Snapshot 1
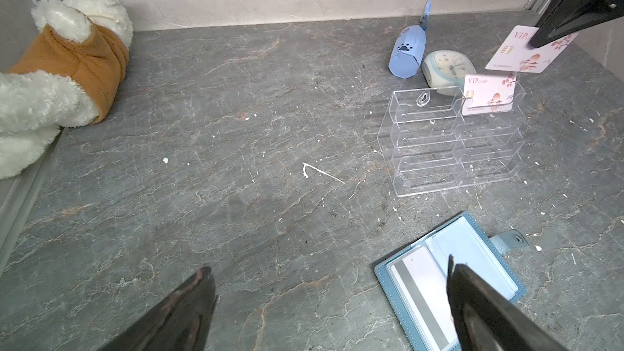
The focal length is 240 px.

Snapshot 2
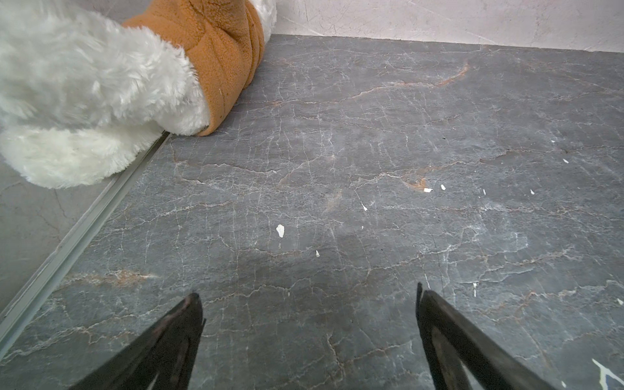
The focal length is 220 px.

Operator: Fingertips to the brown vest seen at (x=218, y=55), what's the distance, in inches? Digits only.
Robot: 8
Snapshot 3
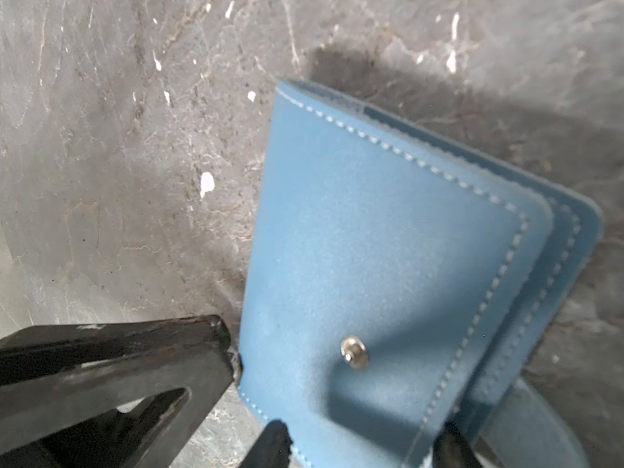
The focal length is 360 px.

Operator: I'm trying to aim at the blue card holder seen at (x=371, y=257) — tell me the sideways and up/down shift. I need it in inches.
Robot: 0 to the right, 2 up
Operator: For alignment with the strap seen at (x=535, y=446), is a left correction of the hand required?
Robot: no
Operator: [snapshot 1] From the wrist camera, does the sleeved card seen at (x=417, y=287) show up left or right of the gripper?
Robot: right
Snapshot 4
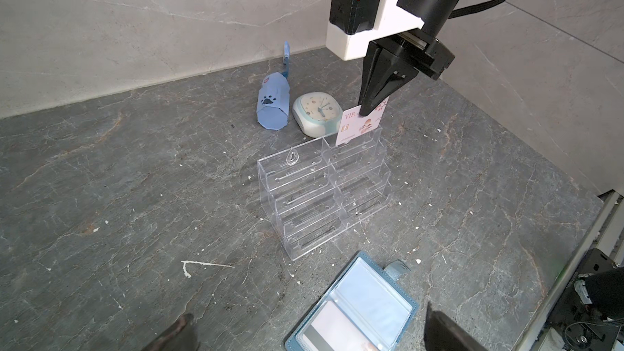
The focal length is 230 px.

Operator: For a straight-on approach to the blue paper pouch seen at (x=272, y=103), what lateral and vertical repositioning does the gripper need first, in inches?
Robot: 3 to the left, 2 up
